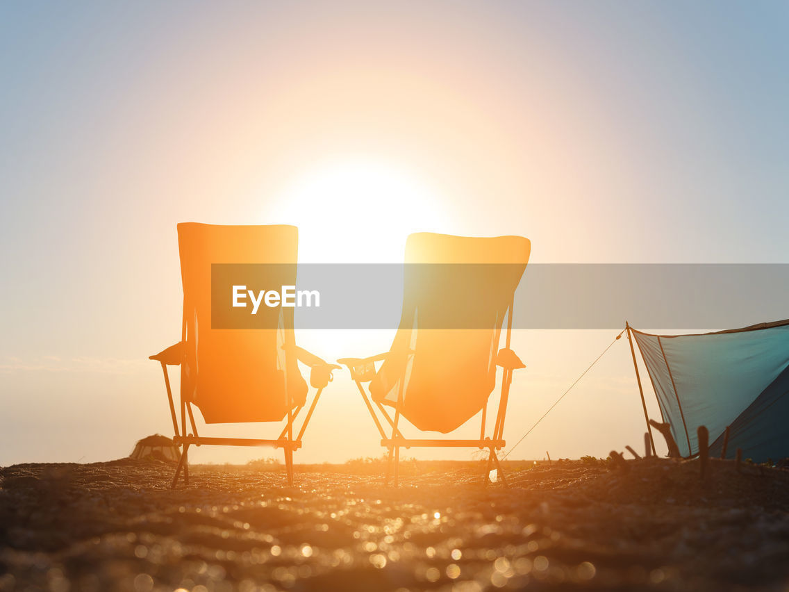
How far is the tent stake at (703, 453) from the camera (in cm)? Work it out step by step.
Opposite edges: (702, 425), (706, 480)
True size ≈ 23.2 cm
Apparent size = √((706 - 702)² + (480 - 425)²) = 55 px
Focal length ≈ 610 px
Depth = focal length · true size / apparent size = 610 · 23.2 / 55 = 257.3 cm
